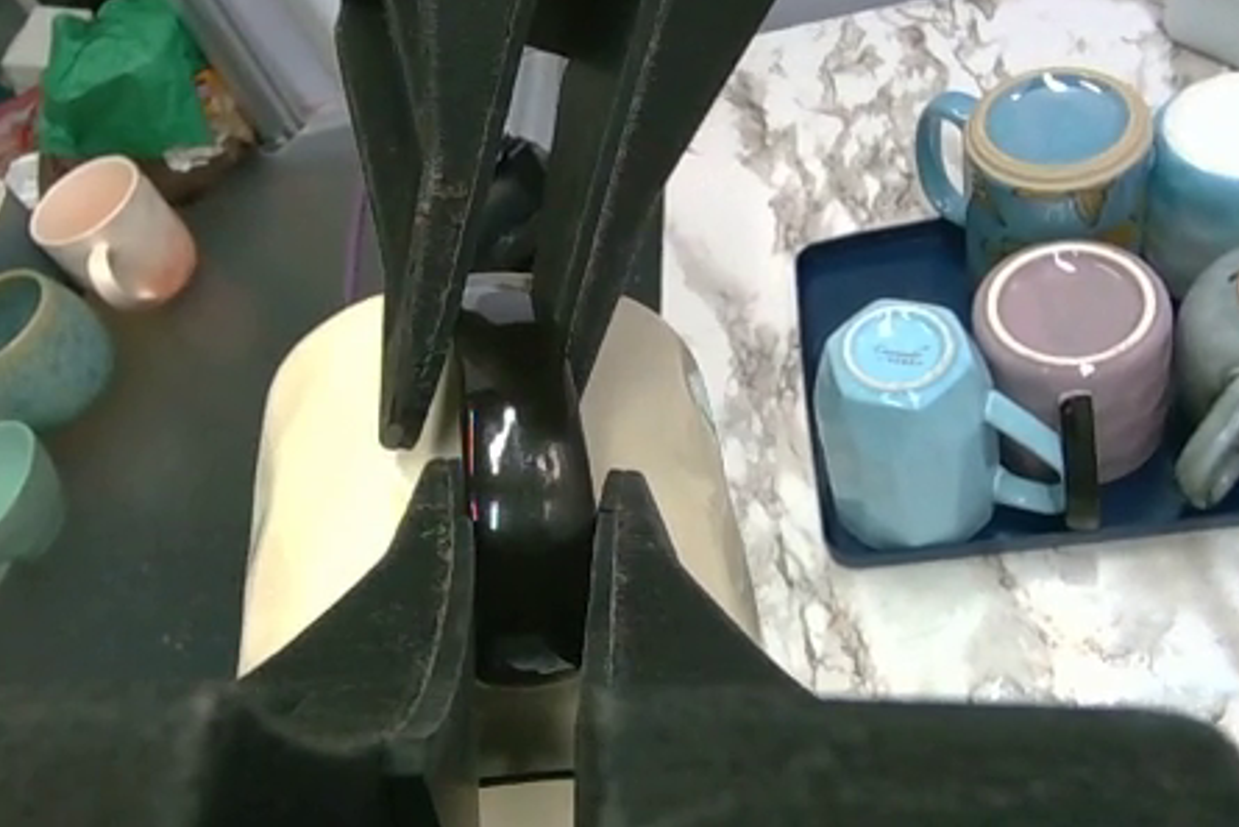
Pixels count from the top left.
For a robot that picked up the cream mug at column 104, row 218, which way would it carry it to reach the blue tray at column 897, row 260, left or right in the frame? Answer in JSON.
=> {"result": "right"}
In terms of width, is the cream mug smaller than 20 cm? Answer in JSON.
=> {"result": true}
